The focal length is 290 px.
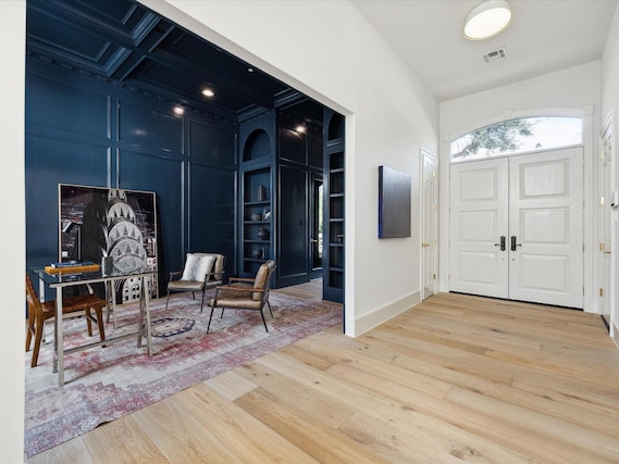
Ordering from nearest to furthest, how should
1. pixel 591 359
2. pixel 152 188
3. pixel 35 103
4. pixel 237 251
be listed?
pixel 591 359, pixel 35 103, pixel 152 188, pixel 237 251

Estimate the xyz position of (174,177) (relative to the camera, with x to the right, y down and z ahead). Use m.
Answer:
(-2.41, -0.97, 5.22)

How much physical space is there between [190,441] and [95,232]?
3.78m

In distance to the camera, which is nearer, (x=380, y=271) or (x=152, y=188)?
(x=380, y=271)

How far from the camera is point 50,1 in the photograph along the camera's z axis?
3.05 meters

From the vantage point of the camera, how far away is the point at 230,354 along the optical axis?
2.71m

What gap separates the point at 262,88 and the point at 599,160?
5.16 metres

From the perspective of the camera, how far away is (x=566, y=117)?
422cm

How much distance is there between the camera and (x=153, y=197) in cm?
489

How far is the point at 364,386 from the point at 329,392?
0.96 ft

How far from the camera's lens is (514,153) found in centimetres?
460

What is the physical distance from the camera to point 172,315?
387cm

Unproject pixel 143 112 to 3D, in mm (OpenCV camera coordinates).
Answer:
(-2760, -1990, 4859)

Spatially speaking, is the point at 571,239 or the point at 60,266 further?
the point at 571,239

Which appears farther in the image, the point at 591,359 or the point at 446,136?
the point at 446,136

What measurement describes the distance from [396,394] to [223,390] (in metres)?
1.26

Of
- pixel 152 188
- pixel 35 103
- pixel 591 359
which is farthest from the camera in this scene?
pixel 152 188

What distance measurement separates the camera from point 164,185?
200 inches

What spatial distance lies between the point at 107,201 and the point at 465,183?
5866 mm

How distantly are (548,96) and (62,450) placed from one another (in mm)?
6522

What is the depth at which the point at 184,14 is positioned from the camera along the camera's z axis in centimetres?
168

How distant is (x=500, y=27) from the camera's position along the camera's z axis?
3.11 meters

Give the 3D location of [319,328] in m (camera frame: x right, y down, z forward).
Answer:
(0.12, 1.15, 3.42)
